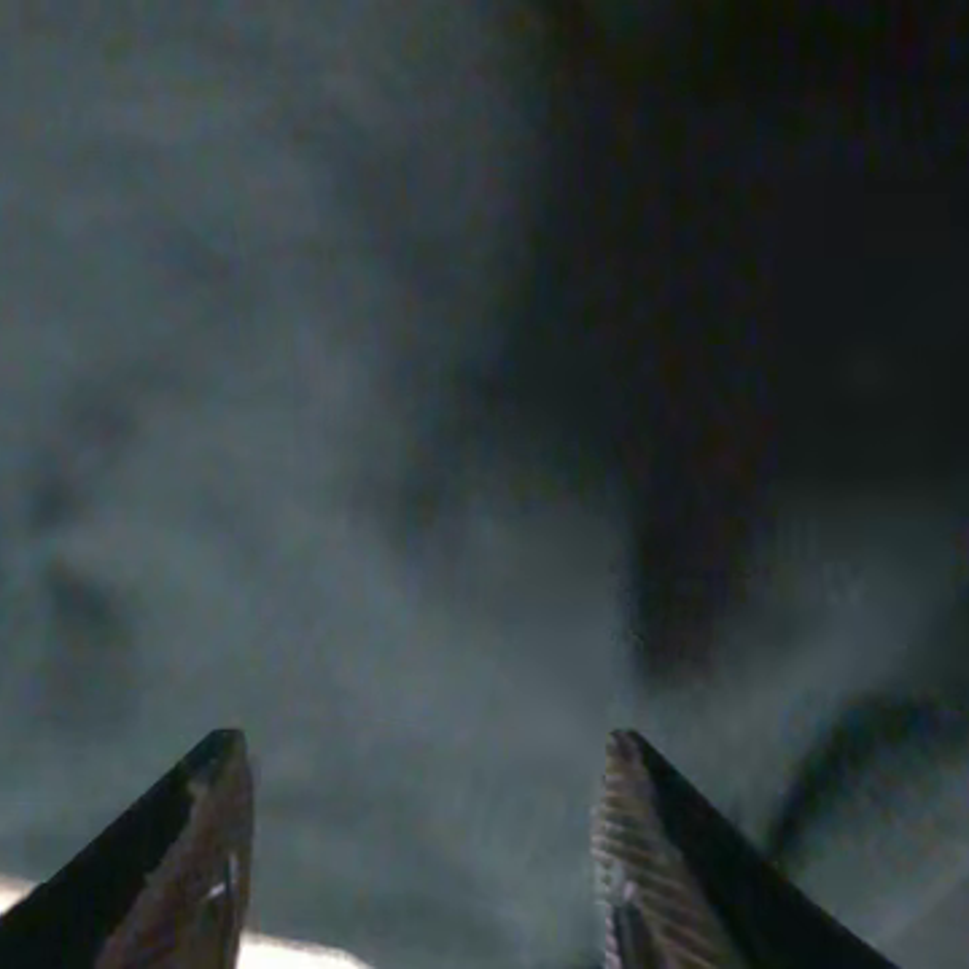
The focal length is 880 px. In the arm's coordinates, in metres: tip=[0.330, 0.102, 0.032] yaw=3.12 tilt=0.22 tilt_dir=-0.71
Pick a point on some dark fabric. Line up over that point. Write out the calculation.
Dark fabric: at (378, 405)
Going straight down, the gripper lands at: (475, 623)
Offset right in the picture ≈ -0.016 m
Offset up in the picture ≈ 0.035 m
Picture right, in the arm's axes = (cos(yaw), sin(yaw)) = (cos(3.12), sin(3.12)) = (-1.000, 0.022)
Picture up, in the arm's axes = (-sin(yaw), cos(yaw)) = (-0.022, -1.000)
Move = offset right × picture right + offset up × picture up = -0.016 × (-1.000, 0.022) + 0.035 × (-0.022, -1.000) = (0.015, -0.035) m
New position = tip + move = (0.330, 0.102) + (0.015, -0.035) = (0.345, 0.067) m
Distance to move = √(0.015² + (-0.035)²) = 0.038 m
Lined up before the move (within 0.02 m)? 0.038 ≥ 0.02, so no
